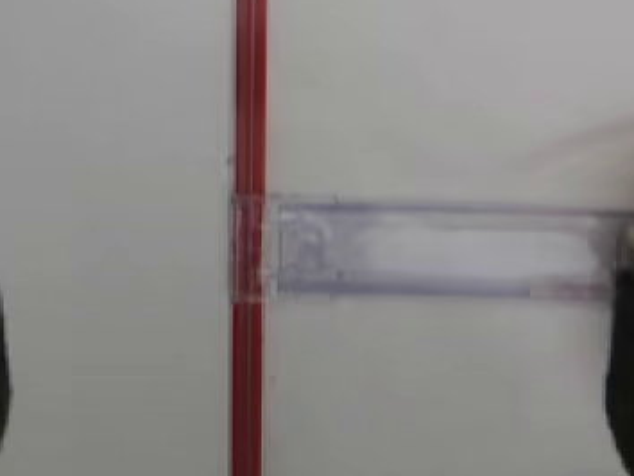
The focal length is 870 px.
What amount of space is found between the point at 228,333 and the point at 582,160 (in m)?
0.138

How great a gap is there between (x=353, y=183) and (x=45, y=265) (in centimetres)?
11.4

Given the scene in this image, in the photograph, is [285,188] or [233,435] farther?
[233,435]

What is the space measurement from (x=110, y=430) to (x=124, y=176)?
97mm

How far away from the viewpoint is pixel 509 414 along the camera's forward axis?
0.326 m

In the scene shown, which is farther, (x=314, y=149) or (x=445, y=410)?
(x=445, y=410)

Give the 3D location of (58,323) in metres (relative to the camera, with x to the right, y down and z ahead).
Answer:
(-0.093, 0.030, 0.321)

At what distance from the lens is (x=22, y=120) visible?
29.9cm

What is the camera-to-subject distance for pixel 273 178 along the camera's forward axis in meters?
0.302

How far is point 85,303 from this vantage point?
31.9 centimetres

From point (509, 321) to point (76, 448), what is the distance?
6.51 inches

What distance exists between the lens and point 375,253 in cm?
31.0

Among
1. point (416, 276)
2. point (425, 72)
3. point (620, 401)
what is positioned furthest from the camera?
point (416, 276)

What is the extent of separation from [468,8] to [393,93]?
37 millimetres

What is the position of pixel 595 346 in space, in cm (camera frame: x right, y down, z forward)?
(9.8, 3.7, 31.7)

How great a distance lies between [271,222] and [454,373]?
8.5cm

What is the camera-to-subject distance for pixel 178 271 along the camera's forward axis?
314 mm

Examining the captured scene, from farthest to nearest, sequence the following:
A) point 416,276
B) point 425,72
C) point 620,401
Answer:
point 416,276 → point 425,72 → point 620,401

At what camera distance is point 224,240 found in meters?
0.310

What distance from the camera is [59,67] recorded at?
0.293 m

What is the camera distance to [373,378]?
0.324 m

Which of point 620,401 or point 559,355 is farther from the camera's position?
point 559,355

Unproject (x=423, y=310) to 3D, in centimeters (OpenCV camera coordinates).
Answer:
(3.8, 2.5, 31.6)
